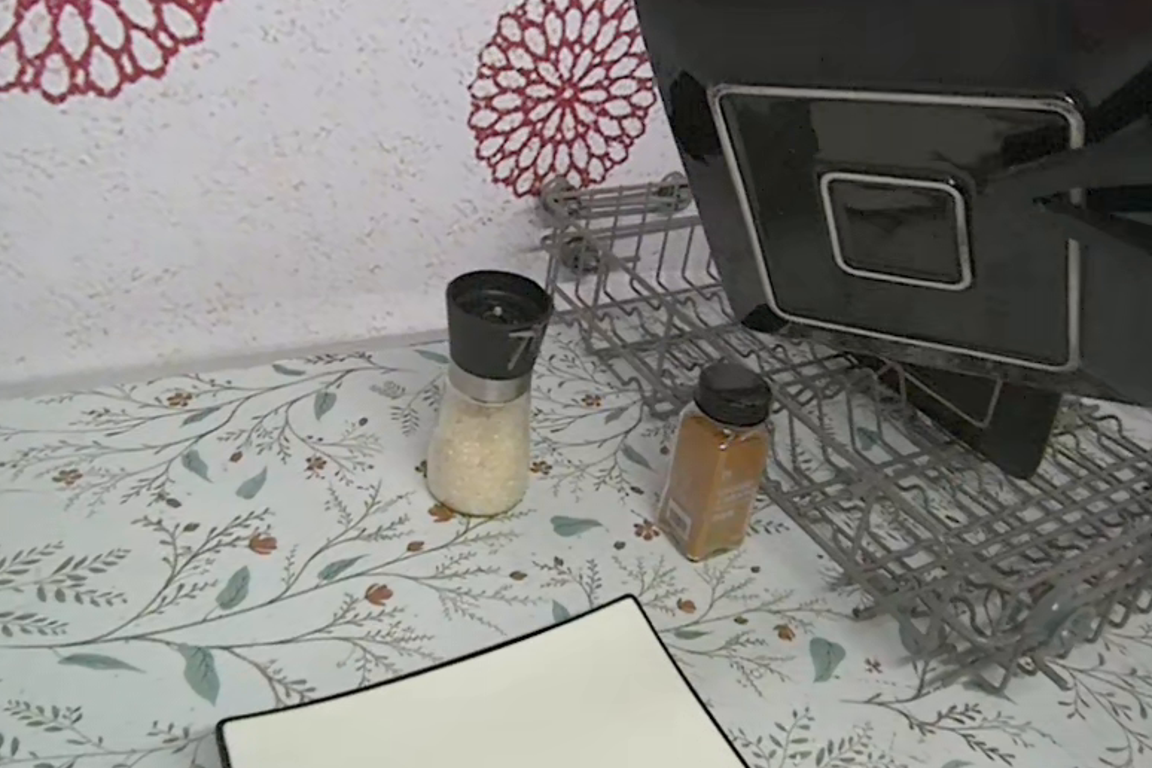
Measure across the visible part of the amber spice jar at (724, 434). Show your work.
Actual size ≈ 11.5 cm
Edge pixels: (693, 560), (742, 365)
Apparent size = sqrt((742 - 693)^2 + (560 - 365)^2) = 201 px
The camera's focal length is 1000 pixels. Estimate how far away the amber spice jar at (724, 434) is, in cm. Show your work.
Distance = focal length * actual size / apparent size = 1000 * 11.5 / 201 = 57.2 cm
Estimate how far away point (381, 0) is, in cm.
68.9
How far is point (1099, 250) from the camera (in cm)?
37.8
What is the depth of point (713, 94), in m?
0.425
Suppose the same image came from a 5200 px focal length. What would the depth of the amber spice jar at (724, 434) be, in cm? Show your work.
Distance = focal length * actual size / apparent size = 5200 * 11.5 / 201 = 297.5 cm
